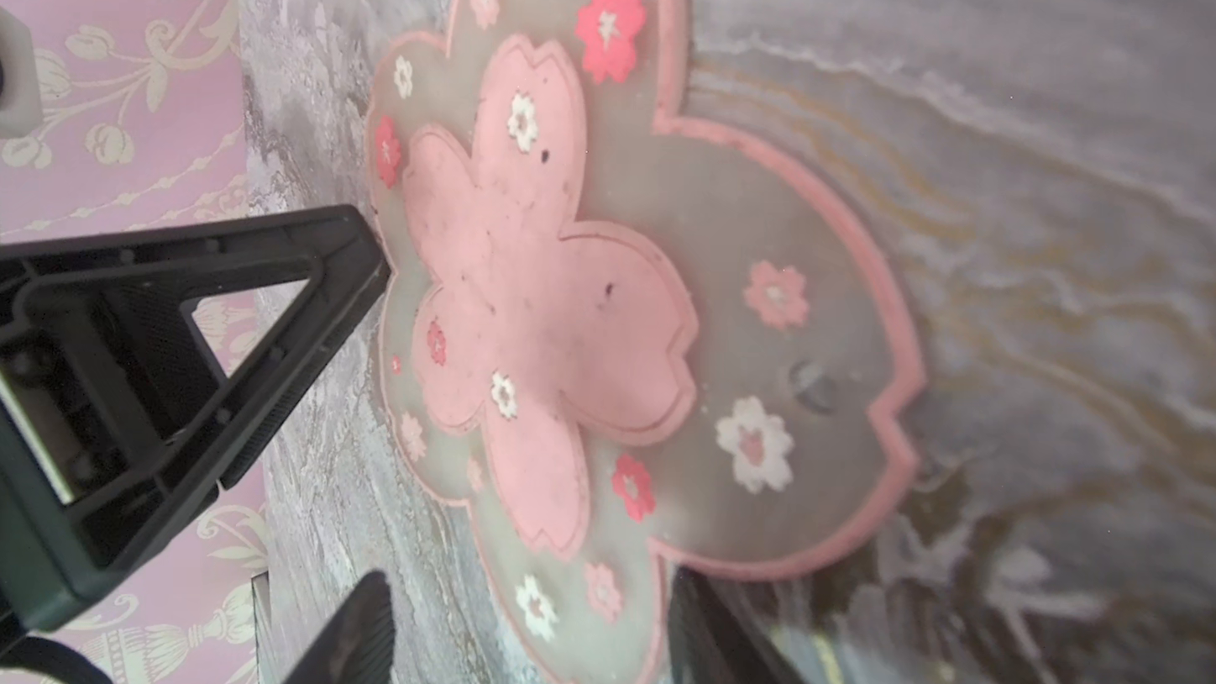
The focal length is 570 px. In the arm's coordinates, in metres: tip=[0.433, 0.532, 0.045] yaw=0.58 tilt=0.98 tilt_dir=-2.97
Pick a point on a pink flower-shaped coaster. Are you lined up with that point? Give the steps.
Pink flower-shaped coaster: pixel (648, 366)
Where the gripper would land if lowered straight down: (617, 552)
Gap right in the picture: about 0.008 m
Gap up in the picture: about 0.036 m
Picture right, in the arm's axes = (cos(yaw), sin(yaw)) = (cos(0.58), sin(0.58)) = (0.836, 0.548)
Picture up, in the arm's axes = (-sin(yaw), cos(yaw)) = (-0.548, 0.836)
Move = gap right * picture right + gap up * picture up = 0.008 * (0.836, 0.548) + 0.036 * (-0.548, 0.836) = (-0.013, 0.034) m
Goal = tip + move = (0.433, 0.532) + (-0.013, 0.034) = (0.420, 0.566) m
Length of the move = sqrt((-0.013)^2 + 0.034^2) = 0.036 m
Lined up (within 0.02 m)? 0.036 >= 0.02, so no
